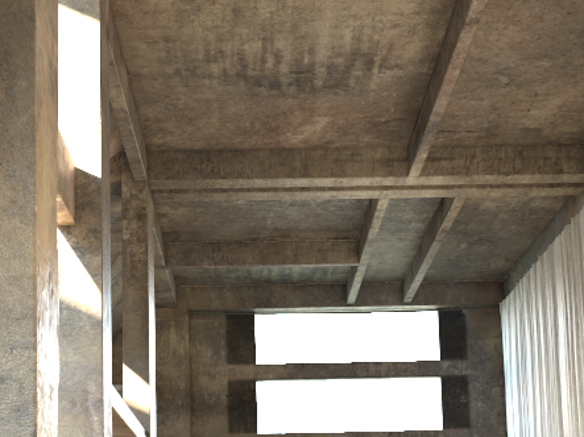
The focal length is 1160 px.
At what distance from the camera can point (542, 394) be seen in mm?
24675

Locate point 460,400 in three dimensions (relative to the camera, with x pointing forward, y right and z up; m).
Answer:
(29.07, 4.28, -4.57)

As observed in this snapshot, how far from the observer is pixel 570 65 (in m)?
18.0

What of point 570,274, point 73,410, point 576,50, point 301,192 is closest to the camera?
point 73,410

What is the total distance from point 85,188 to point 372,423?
150 feet

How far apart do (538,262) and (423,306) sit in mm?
4728

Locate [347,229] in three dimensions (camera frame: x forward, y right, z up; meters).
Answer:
(25.31, 1.19, -0.26)

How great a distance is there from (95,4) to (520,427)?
16708mm

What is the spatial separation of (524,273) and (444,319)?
3.02 meters

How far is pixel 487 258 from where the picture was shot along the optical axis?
27.7 m

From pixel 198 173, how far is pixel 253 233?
495cm

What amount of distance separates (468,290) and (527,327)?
3.75m

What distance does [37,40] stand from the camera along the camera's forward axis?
19.1ft

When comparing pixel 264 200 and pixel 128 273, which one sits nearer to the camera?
pixel 128 273

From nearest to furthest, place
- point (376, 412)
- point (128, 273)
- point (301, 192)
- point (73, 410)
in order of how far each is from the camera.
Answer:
point (73, 410), point (128, 273), point (301, 192), point (376, 412)

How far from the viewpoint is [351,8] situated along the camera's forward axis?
53.1 ft

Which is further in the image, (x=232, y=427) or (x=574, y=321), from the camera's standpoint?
(x=232, y=427)

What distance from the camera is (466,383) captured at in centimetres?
2920

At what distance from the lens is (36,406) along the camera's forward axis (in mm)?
5238

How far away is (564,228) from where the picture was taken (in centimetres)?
2326

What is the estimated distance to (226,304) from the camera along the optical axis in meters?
29.3

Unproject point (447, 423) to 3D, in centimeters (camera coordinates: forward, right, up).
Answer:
(2887, 394, -511)

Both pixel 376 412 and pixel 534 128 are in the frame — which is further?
pixel 376 412
